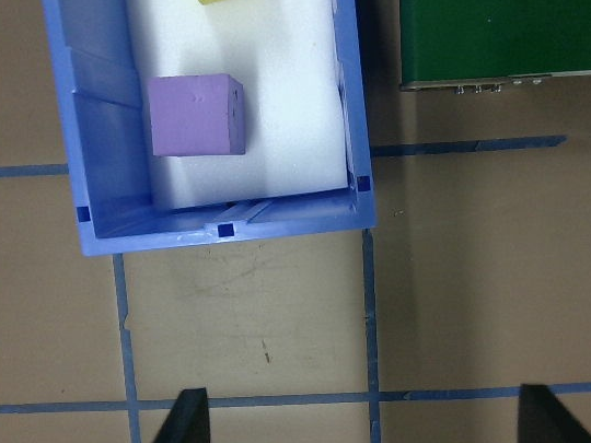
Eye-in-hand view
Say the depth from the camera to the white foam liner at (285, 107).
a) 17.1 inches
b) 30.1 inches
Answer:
a
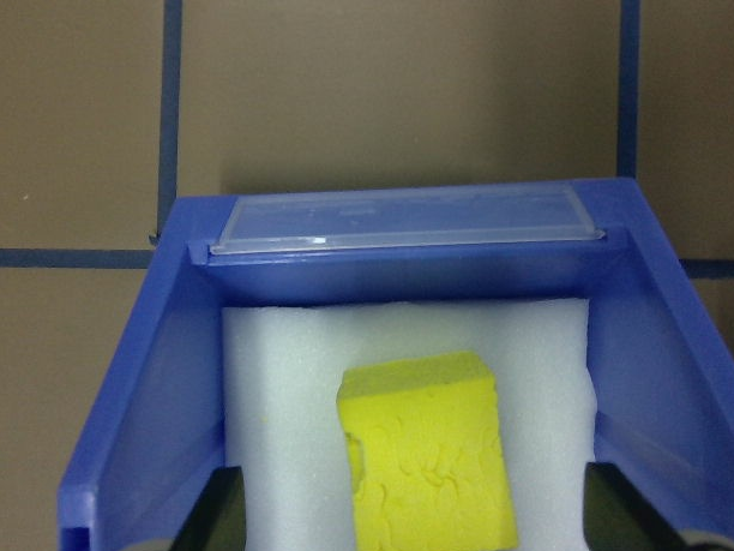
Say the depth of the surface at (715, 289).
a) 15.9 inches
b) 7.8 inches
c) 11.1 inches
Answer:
c
